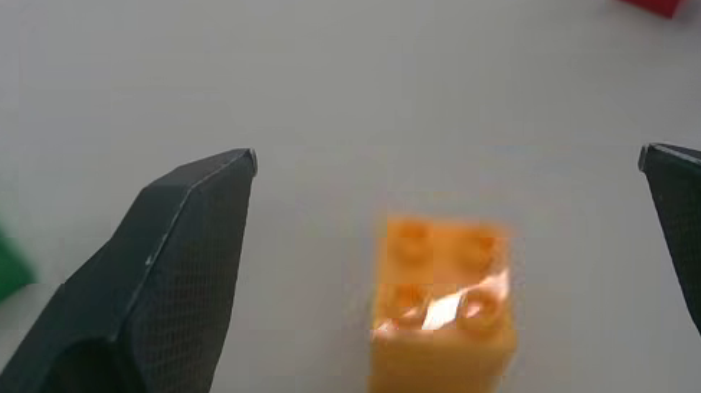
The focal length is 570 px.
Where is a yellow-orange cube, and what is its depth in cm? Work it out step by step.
Position in the image: (442, 324)
Edge pixels: (373, 308), (512, 312)
Size in the image = √((512 - 373)² + (312 - 308)²) = 139 px
Physical size ≈ 3.1 cm
Depth = focal length · physical size / size in the image = 570 · 3.1 / 139 = 12.7 cm
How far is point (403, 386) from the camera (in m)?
0.136
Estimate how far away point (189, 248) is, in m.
0.070
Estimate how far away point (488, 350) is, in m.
0.124
